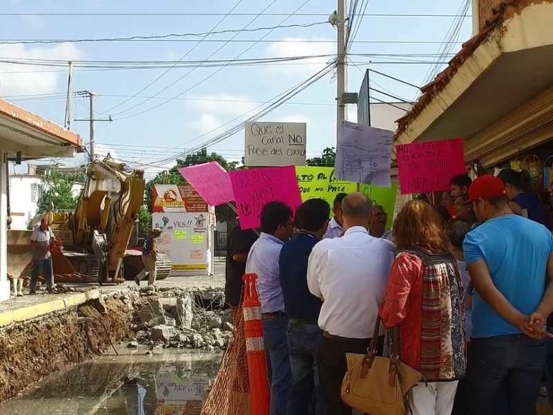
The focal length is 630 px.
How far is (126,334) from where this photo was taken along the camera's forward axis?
14031mm

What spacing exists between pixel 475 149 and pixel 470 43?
4.02 metres

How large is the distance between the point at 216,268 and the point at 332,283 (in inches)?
1229

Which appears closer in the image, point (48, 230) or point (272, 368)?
point (272, 368)

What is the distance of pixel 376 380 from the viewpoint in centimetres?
337

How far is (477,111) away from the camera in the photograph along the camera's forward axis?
6484mm

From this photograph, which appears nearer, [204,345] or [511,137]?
[511,137]

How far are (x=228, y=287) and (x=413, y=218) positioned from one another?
284 cm

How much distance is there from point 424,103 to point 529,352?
3421mm

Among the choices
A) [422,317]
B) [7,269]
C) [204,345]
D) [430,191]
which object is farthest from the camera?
[7,269]

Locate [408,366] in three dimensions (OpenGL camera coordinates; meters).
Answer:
(0.70, -0.84, -3.31)

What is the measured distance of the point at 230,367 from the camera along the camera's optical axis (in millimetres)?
5812

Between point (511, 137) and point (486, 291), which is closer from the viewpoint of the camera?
point (486, 291)

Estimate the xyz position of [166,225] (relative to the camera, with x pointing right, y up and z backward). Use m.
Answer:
(-4.69, -0.78, -26.83)

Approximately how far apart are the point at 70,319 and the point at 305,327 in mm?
8042

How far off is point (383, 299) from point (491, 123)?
432cm

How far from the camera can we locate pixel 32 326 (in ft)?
32.4

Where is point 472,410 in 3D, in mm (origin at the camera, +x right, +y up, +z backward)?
(1156, -1197, -3693)

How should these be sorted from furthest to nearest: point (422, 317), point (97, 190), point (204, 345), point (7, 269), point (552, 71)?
point (97, 190)
point (7, 269)
point (204, 345)
point (552, 71)
point (422, 317)

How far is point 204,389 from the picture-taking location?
32.1 ft

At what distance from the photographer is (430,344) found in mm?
3346

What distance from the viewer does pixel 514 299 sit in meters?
3.51

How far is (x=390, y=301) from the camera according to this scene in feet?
11.0
